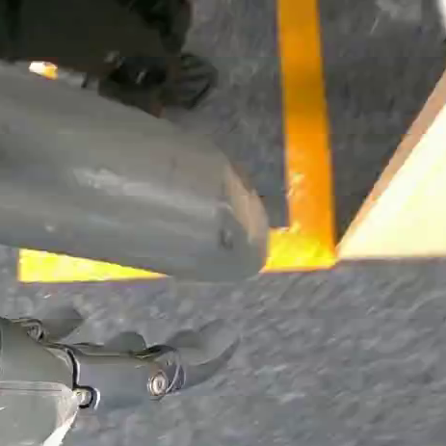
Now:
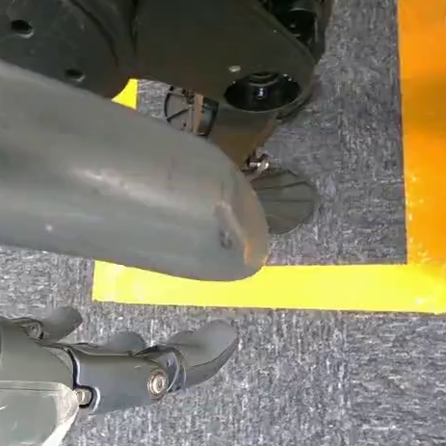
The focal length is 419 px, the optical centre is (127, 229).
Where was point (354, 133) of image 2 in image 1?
[245, 117]
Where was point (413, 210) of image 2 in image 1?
[293, 183]
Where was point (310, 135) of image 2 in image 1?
[209, 119]
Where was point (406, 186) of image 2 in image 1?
[288, 163]
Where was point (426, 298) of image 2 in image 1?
[304, 257]
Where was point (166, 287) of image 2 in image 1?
[87, 264]
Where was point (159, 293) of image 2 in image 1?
[82, 271]
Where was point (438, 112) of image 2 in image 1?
[311, 99]
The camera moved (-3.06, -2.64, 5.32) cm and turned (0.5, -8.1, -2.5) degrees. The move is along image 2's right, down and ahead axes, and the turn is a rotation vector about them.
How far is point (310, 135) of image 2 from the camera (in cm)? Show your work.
Same point in image 1: (209, 119)
Lens distortion: small
With the camera's turn undone = (209, 119) rotated by (-0.5, 8.1, 2.5) degrees = (277, 124)
Shift in x = 277 - 310 = -33 px
Pixels from centre = 277 - 127 = 150 px
Depth = (focal length × move right - pixels from centre × move ahead) / shift = (419 × (-3.06) - 150 × 5.32) / (-33) = (-1282.14 - 798) / (-33) = -2080.14 / (-33) = 63.0 cm
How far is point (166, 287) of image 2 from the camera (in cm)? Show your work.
Same point in image 1: (87, 264)
Lens distortion: small
With the camera's turn undone = (87, 264) rotated by (-0.5, 8.1, 2.5) degrees = (145, 267)
Shift in x = 145 - 166 = -21 px
Pixels from centre = 145 - 127 = 18 px
Depth = (focal length × move right - pixels from centre × move ahead) / shift = (419 × (-3.06) - 18 × 5.32) / (-21) = (-1282.14 - 95.76) / (-21) = -1377.9 / (-21) = 65.6 cm
